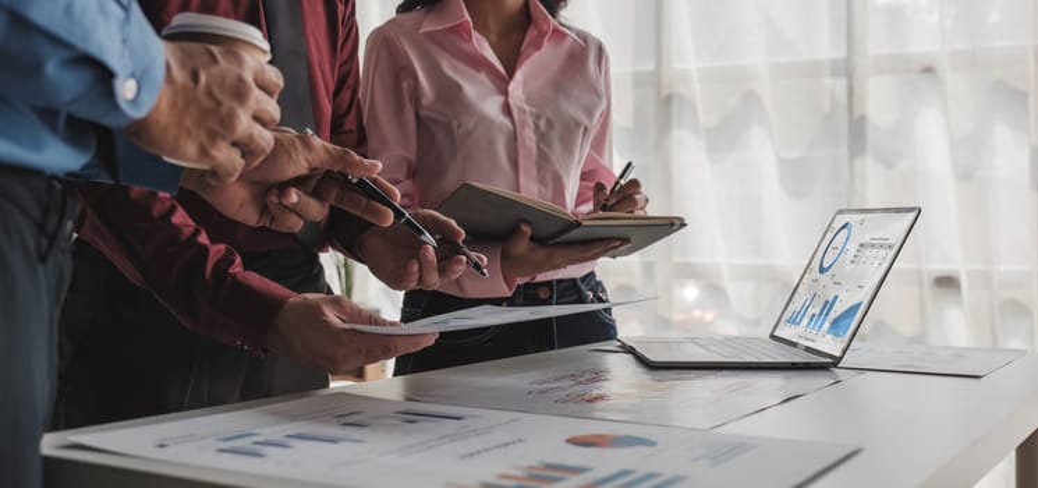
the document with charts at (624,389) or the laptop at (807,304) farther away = the laptop
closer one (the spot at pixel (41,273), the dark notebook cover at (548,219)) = the spot at pixel (41,273)
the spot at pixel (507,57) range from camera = 1.9 m
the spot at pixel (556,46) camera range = 1.9 m
